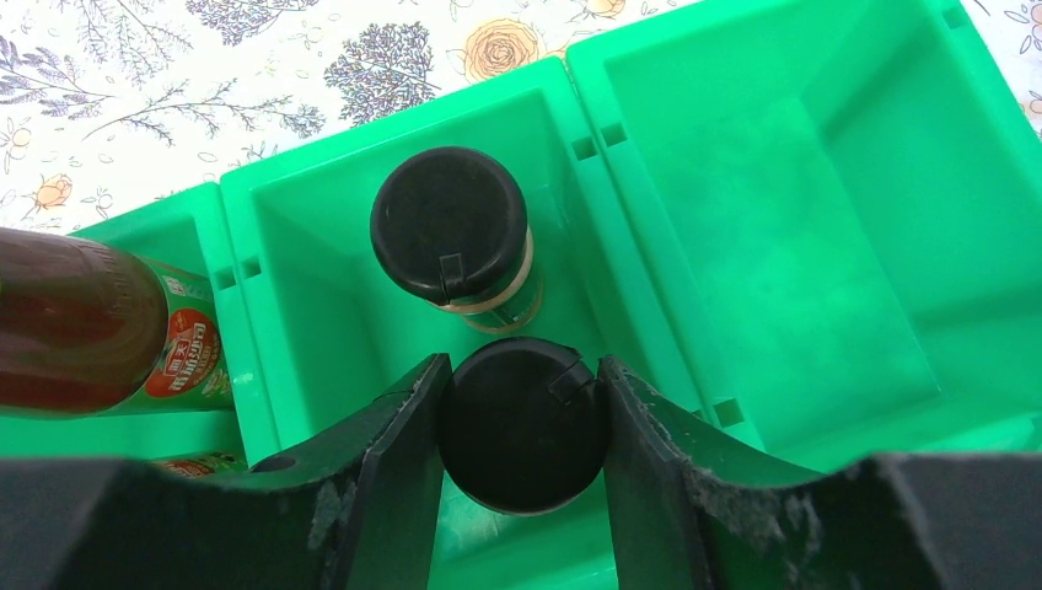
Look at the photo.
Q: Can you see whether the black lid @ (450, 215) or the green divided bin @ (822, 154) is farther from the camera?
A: green divided bin
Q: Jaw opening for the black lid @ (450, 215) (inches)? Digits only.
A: 1.6
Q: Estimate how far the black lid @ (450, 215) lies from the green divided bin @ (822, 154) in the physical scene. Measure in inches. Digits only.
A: 7.4
